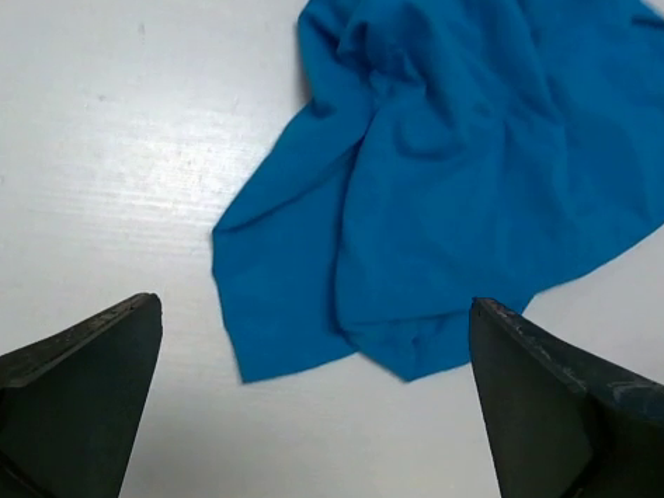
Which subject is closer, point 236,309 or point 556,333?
point 236,309

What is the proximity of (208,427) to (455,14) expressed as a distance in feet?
1.070

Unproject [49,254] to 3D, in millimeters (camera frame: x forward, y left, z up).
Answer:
(317, 163, -3)

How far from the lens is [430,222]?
373 mm

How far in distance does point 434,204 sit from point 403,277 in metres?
0.055

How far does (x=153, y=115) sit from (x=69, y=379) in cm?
26.7

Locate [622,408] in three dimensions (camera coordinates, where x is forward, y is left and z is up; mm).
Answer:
(73, -39, -21)

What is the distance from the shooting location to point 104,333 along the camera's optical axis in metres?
0.116

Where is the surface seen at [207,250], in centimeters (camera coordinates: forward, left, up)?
(34.1, 7.7, -0.1)

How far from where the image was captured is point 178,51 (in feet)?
1.131

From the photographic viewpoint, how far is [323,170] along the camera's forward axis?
1.159ft

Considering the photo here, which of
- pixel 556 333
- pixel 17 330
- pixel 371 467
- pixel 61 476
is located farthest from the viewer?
pixel 556 333

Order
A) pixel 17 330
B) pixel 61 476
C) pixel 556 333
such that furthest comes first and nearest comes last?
pixel 556 333 > pixel 17 330 > pixel 61 476

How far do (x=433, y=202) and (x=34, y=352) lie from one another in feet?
0.997

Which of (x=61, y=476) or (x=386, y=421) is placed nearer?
(x=61, y=476)

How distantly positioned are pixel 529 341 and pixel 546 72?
35.2 cm

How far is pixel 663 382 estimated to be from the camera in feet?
1.418

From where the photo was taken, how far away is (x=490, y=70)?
39.3cm

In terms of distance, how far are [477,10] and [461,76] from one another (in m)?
0.070

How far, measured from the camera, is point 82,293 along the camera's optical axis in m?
0.320

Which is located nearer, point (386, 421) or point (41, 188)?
point (41, 188)

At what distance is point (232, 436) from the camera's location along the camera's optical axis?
1.112 feet

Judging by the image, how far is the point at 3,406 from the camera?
0.082 metres
